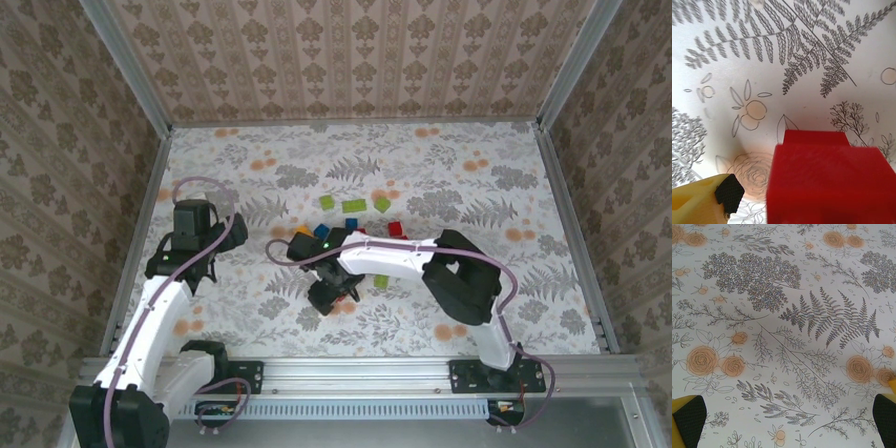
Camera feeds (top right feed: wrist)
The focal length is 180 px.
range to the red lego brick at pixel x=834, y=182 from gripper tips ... 4.3 centimeters.
